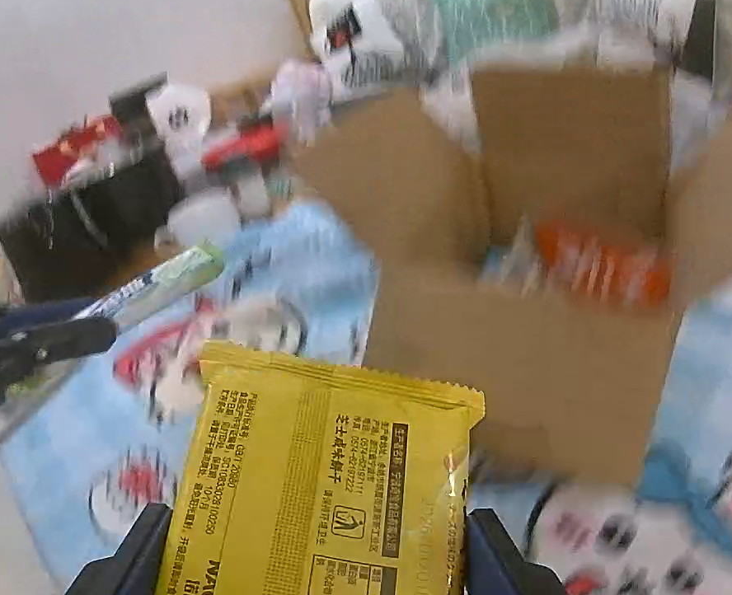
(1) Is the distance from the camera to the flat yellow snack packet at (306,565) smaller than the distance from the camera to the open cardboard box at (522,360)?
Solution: yes
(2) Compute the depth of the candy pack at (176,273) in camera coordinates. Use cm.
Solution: It's about 25.3 cm away.
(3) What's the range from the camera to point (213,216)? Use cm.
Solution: 54.4 cm from the camera.
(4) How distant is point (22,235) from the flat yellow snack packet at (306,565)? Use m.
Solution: It's about 0.606 m.
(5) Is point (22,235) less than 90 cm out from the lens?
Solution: yes
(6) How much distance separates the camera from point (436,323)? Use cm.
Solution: Approximately 21.7 cm.
